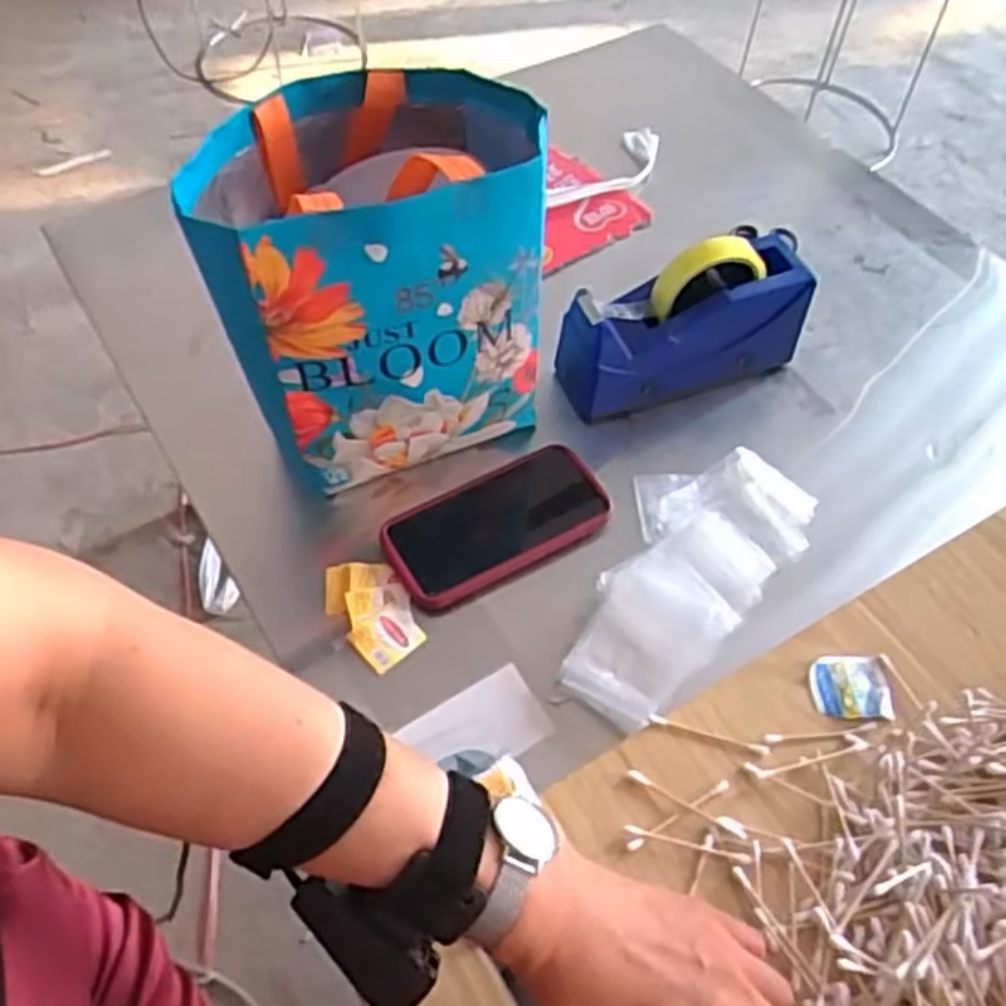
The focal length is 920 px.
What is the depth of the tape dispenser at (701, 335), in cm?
76.1
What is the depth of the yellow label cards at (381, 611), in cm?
66.2
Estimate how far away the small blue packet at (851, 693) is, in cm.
57.6
